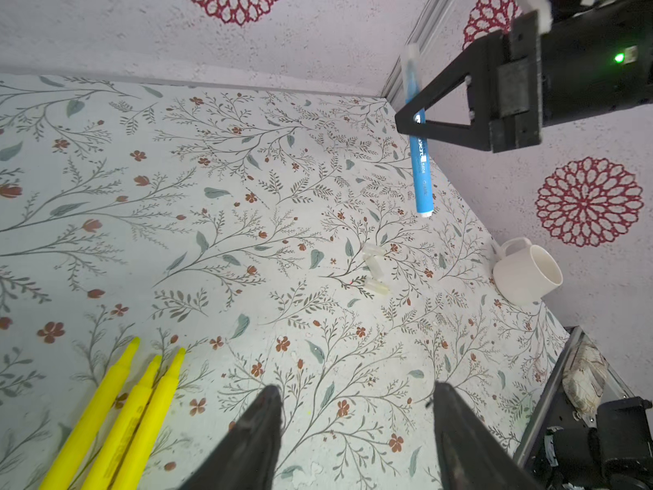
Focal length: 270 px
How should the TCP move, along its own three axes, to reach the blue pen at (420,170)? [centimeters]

4.6 centimeters to the right, 3.6 centimeters up and 16.6 centimeters forward

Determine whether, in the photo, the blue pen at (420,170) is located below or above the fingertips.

above

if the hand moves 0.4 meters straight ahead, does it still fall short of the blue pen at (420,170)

no

